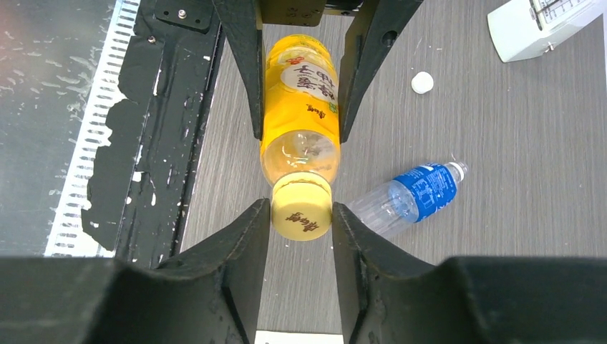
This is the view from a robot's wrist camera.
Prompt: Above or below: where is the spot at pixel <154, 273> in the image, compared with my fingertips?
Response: below

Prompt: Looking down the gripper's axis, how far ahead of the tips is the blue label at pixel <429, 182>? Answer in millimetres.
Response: 162 mm

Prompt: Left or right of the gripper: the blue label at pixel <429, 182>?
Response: right

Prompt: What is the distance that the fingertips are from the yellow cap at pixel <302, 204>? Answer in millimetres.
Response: 7 mm

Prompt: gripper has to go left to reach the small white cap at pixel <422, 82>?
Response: no

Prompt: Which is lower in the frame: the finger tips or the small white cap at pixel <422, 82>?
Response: the finger tips

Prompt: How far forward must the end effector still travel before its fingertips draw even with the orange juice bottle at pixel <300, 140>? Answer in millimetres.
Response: 40 mm

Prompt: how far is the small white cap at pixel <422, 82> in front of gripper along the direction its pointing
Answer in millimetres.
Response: 331 mm

